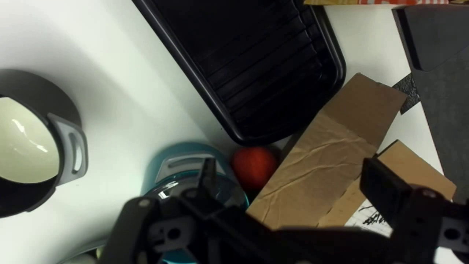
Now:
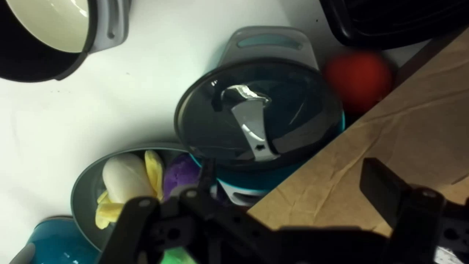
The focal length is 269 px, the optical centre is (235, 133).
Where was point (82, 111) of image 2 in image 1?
[31, 224]
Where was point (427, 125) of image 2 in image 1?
[292, 196]
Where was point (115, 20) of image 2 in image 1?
[77, 160]
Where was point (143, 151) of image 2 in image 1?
[94, 249]
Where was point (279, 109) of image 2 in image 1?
hidden
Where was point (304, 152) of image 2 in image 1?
hidden
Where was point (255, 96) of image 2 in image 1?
hidden
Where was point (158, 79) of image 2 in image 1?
[105, 185]
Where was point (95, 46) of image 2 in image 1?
[61, 181]
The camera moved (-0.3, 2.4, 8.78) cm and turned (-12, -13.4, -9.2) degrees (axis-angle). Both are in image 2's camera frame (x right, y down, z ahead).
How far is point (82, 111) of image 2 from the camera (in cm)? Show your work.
Match in image 1: (31, 224)
Lens distortion: small
Corrected for the turn = (31, 224) rotated by (12, 13.4, 9.2) degrees = (116, 134)
Disparity in x = 116 - 82 = 34 px
Pixels from centre = 116 - 235 = -119 px
Depth = (focal length × move right - pixels from centre × move ahead) / disparity = (269 × (-0.3) - (-119) × 8.78) / 34 = (-80.7 - (-1044.82)) / 34 = 964.12 / 34 = 28.4 cm
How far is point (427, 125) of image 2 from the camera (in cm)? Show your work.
Match in image 1: (292, 196)
Lens distortion: small
Corrected for the turn = (292, 196) rotated by (12, 13.4, 9.2) degrees = (352, 155)
Disparity in x = 352 - 427 = -75 px
Pixels from centre = 352 - 235 = 117 px
Depth = (focal length × move right - pixels from centre × move ahead) / disparity = (269 × (-0.3) - 117 × 8.78) / (-75) = (-80.7 - 1027.26) / (-75) = -1107.96 / (-75) = 14.8 cm
